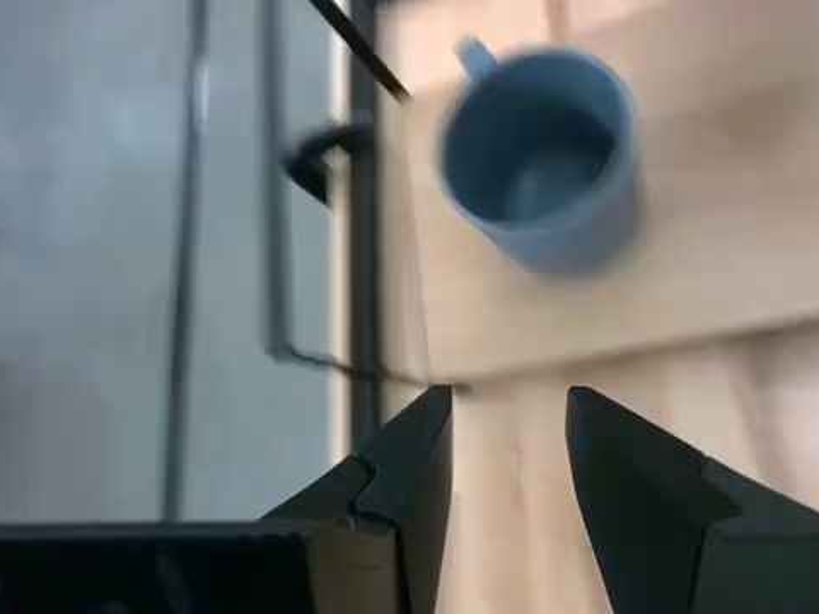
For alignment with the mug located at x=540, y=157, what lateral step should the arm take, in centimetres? right: 3 centimeters
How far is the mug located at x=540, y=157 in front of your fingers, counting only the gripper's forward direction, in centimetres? 22 centimeters
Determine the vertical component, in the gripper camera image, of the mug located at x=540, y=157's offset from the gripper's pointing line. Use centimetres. up: 3 centimeters
